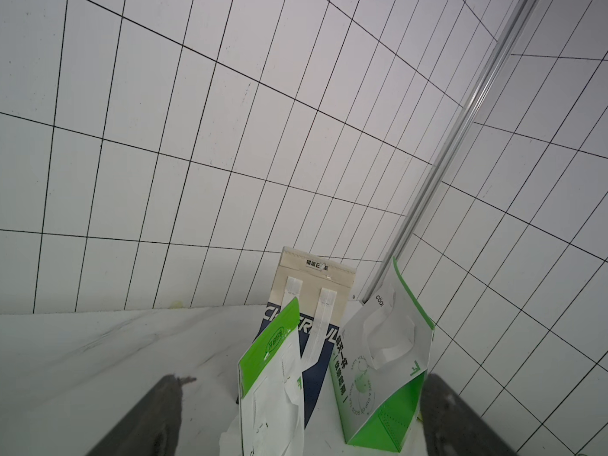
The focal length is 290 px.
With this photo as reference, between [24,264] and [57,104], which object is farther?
[24,264]

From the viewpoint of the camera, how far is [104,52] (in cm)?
37.5

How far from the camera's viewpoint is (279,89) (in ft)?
1.729

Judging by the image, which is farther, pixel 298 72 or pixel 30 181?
pixel 298 72

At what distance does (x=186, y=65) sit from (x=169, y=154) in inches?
5.24

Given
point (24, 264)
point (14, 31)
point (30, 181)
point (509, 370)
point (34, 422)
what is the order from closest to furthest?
point (14, 31) → point (34, 422) → point (30, 181) → point (24, 264) → point (509, 370)

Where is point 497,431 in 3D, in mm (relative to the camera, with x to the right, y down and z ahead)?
(449, 444, 705)

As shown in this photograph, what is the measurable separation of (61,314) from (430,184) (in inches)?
35.90

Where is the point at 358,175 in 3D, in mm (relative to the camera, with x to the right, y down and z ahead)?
(138, -125, 735)

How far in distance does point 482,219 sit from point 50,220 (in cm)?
91.2

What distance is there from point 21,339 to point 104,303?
0.412 ft

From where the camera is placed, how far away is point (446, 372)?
802 mm

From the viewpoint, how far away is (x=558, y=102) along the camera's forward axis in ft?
2.197

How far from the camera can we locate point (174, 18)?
397 mm

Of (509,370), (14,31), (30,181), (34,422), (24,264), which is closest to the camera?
(14,31)

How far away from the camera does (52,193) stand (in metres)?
0.417

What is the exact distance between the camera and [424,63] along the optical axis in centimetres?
67.9

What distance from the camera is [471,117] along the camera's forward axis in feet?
2.653

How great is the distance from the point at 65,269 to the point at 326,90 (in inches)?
21.98

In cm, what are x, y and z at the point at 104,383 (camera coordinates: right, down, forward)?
(-29.3, 21.4, 42.2)

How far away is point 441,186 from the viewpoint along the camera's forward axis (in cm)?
86.1

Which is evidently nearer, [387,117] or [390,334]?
[390,334]

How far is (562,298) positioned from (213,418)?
2.374 ft
